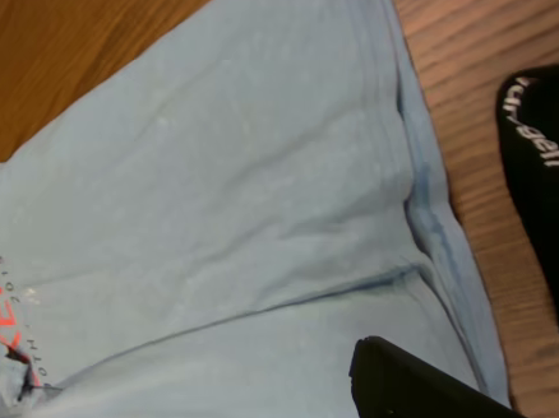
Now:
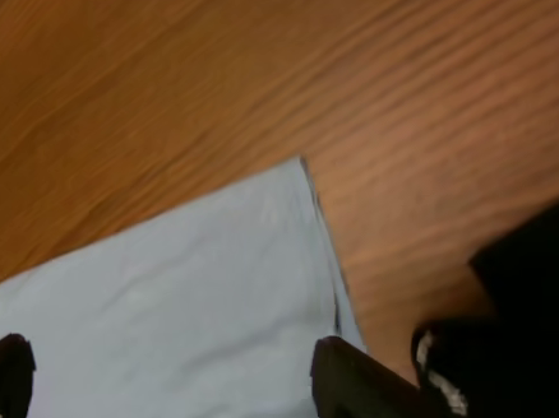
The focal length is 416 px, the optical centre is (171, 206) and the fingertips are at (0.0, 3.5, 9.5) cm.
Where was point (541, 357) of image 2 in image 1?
out of view
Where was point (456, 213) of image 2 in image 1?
out of view
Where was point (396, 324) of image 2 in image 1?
[476, 89]
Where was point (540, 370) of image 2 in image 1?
out of view
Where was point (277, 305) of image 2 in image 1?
[326, 97]
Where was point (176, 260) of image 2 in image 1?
[207, 70]
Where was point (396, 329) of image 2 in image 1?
[475, 94]
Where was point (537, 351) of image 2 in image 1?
out of view
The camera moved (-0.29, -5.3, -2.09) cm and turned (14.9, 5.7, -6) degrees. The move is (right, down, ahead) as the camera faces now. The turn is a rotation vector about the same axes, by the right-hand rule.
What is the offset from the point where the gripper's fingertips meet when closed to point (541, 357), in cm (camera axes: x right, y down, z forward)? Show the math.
Match in image 1: out of view, so can't triangulate
Depth by eye ≈ 18.7 cm
Right of the camera ≈ 16.9 cm
Down from the camera ≈ 6.9 cm
Offset = (right, down, depth) - fingertips = (16.9, 6.9, 18.7) - (0.0, 3.5, 9.5) = (16.9, 3.4, 9.2) cm
Is that point where the fingertips would close? no
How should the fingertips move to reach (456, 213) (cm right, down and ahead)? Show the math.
Match in image 1: out of view, so can't triangulate
Depth by eye ≈ 21.5 cm
Right of the camera ≈ 14.9 cm
Down from the camera ≈ 0.4 cm
Offset = (right, down, depth) - fingertips = (14.9, 0.4, 21.5) - (0.0, 3.5, 9.5) = (14.9, -3.1, 12.0) cm
Is that point where the fingertips would close? no
